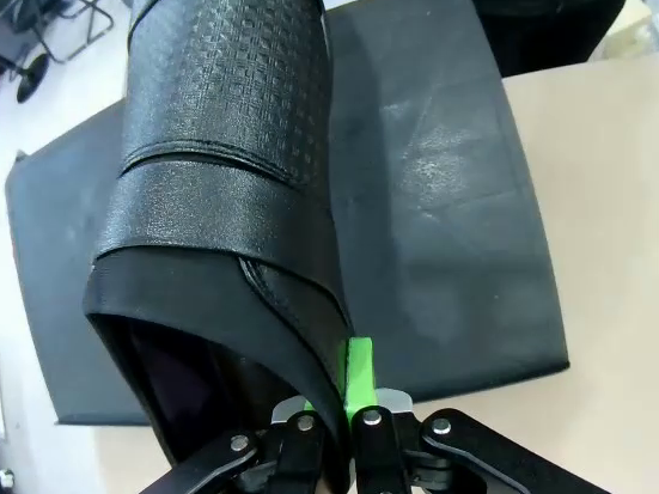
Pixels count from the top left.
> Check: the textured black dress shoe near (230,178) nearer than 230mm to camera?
Yep.
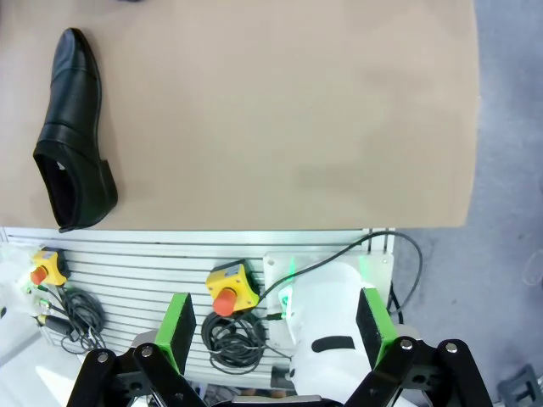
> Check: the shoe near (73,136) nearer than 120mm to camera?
Nope.
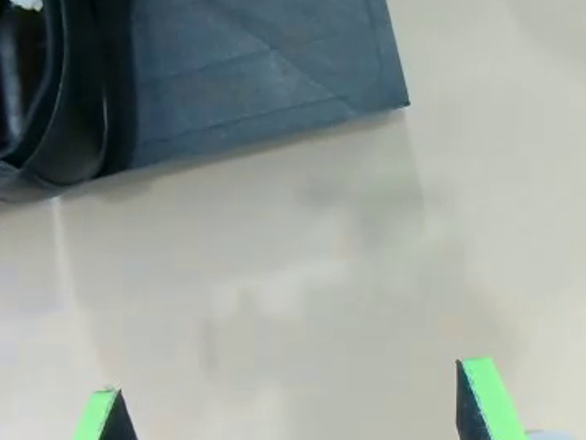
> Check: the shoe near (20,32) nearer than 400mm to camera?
Yep.
